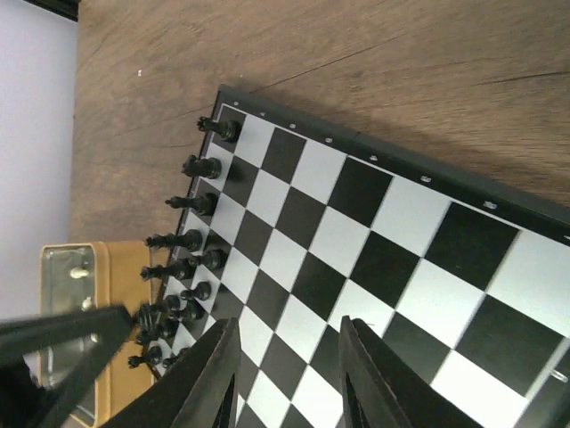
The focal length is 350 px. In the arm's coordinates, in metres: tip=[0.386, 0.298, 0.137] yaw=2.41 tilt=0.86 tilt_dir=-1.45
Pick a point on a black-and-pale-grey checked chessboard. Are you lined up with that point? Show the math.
Black-and-pale-grey checked chessboard: pixel (335, 223)
Going straight down, the gripper lands at: (424, 297)
Offset right in the picture ≈ -0.051 m
Offset up in the picture ≈ 0.039 m
Picture right, in the arm's axes = (cos(yaw), sin(yaw)) = (cos(2.41), sin(2.41)) = (-0.744, 0.668)
Picture up, in the arm's axes = (-sin(yaw), cos(yaw)) = (-0.668, -0.744)
Move = offset right · picture right + offset up · picture up = -0.051 · (-0.744, 0.668) + 0.039 · (-0.668, -0.744) = (0.012, -0.063) m
New position = tip + move = (0.386, 0.298) + (0.012, -0.063) = (0.398, 0.235) m
Length of the move = √(0.012² + (-0.063)²) = 0.064 m
Lined up (within 0.02 m)? 0.064 ≥ 0.02, so no
